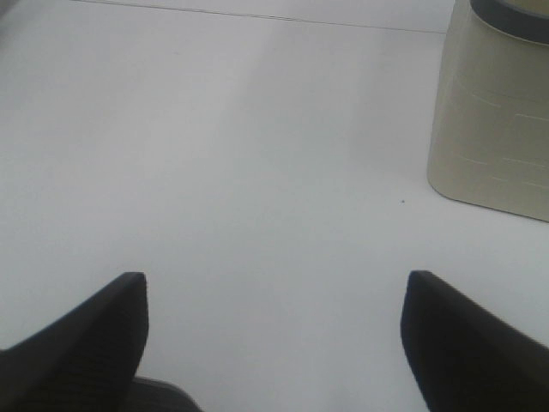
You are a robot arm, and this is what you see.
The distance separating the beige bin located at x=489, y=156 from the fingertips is 351 mm.
